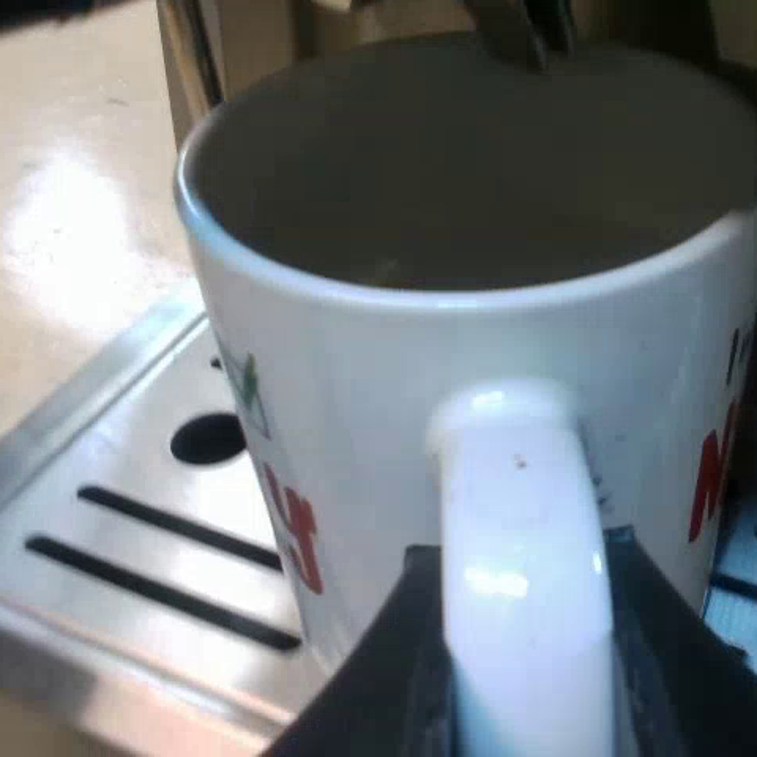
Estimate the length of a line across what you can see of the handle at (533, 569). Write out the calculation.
Physical size ≈ 1.6 cm
Endpoints: (442, 577), (605, 564)
Size in the image = √((605 − 442)² + (577 − 564)²) = 164 px
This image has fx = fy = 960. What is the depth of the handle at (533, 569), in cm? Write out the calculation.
Depth = focal length × physical size ÷ size in the image = 960 × 1.6 ÷ 164 = 9.4 cm
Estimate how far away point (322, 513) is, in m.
0.135
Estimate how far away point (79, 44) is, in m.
0.517
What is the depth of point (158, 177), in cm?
41.7
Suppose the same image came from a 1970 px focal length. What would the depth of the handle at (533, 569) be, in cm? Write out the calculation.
Depth = focal length × physical size ÷ size in the image = 1970 × 1.6 ÷ 164 = 19.2 cm
